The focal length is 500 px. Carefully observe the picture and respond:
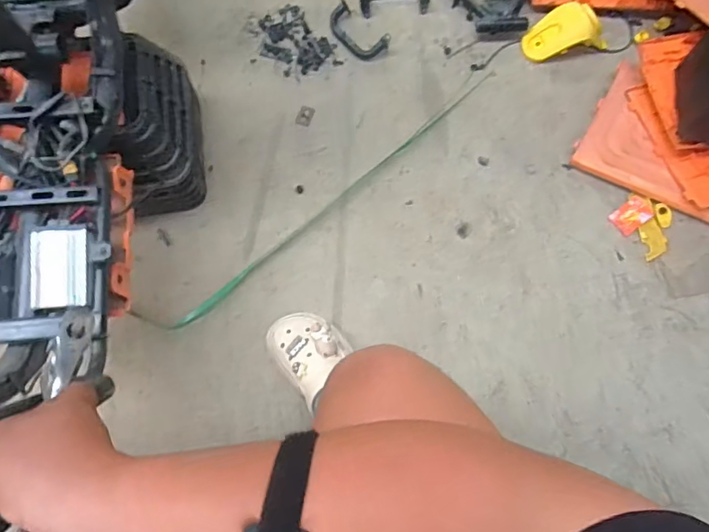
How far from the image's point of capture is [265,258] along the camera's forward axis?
0.93m

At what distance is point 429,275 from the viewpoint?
0.92m

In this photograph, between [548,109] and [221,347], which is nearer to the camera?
[221,347]

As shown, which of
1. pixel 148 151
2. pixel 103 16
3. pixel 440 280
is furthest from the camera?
pixel 440 280

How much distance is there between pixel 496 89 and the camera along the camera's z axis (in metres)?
1.05

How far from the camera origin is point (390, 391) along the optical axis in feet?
1.11

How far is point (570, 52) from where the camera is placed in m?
1.08

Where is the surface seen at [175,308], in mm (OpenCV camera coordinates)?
(-329, 78, 922)

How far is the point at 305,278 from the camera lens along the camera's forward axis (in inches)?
35.82

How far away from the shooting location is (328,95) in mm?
1060

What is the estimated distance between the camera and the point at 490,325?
0.89 meters

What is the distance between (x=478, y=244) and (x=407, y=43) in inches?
18.83

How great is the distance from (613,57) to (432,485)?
1.08m

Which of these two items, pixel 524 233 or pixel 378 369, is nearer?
pixel 378 369

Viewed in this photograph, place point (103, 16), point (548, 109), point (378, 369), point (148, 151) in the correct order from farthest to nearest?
point (548, 109) > point (148, 151) > point (103, 16) > point (378, 369)

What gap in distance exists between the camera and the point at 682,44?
100.9 centimetres

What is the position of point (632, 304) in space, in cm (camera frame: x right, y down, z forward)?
(49.4, 6.8, 89.2)

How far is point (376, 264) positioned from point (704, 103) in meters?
0.67

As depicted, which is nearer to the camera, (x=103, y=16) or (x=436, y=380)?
(x=436, y=380)

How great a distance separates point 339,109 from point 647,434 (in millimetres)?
818

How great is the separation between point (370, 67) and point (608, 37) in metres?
0.53

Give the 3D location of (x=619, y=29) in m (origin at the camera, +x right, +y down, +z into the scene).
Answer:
(0.578, -0.515, 1.118)

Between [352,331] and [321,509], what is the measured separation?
631mm
